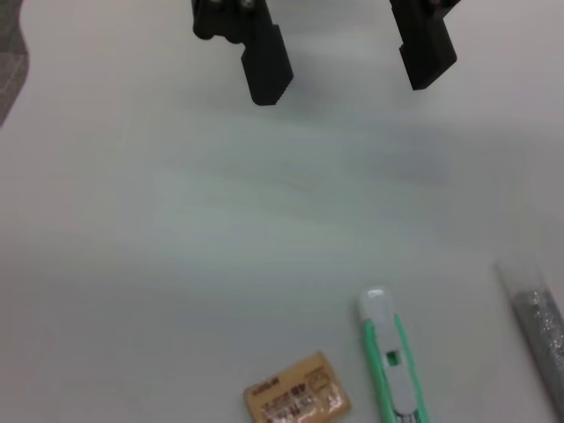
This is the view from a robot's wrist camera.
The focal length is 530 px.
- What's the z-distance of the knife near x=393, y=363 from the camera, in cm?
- 19.7 cm
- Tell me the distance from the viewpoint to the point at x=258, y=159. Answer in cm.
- 25.2 cm
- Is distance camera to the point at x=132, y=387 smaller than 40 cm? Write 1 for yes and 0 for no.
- 1
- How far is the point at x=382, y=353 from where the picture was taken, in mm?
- 196 mm
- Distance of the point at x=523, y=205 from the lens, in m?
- 0.246 m
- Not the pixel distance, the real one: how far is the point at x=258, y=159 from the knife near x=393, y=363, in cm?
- 11.0 cm
